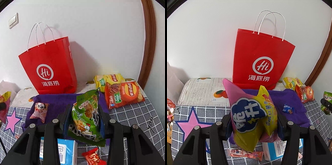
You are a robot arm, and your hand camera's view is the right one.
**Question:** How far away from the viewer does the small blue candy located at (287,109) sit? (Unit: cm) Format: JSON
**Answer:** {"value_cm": 32}

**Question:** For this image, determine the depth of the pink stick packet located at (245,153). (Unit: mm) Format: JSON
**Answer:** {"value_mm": 159}

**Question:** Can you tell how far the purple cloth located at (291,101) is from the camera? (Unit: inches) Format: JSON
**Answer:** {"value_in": 14}

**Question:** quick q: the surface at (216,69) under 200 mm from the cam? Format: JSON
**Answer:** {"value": false}

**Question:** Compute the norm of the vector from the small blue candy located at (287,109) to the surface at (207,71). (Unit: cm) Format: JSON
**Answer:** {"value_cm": 46}

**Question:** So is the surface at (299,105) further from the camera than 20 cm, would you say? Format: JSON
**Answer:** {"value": true}

